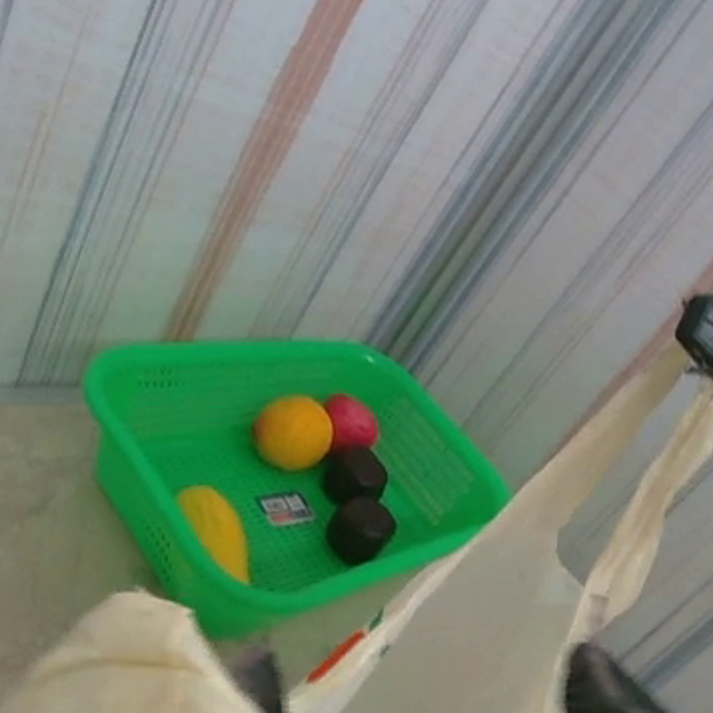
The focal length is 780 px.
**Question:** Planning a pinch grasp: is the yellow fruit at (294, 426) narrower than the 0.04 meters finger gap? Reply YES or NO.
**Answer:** NO

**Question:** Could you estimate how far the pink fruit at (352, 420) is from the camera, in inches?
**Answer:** The camera is 31.0 inches from the pink fruit at (352, 420).

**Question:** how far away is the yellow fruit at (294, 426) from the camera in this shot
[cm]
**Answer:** Estimated at 73.0 centimeters.

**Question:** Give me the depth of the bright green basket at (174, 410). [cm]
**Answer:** The bright green basket at (174, 410) sits about 69.3 centimeters away.

